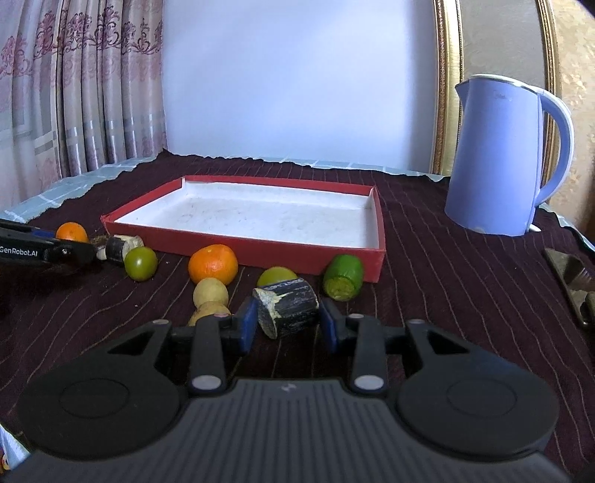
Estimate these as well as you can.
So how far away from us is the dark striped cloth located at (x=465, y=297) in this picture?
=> about 20.4 cm
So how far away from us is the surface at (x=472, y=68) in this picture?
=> about 53.3 cm
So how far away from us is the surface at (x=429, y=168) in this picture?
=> about 75.0 cm
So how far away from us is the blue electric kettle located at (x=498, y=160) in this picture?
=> about 27.9 cm
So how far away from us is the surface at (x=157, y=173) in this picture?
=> about 62.1 cm
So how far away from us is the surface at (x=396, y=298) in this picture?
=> about 21.3 cm
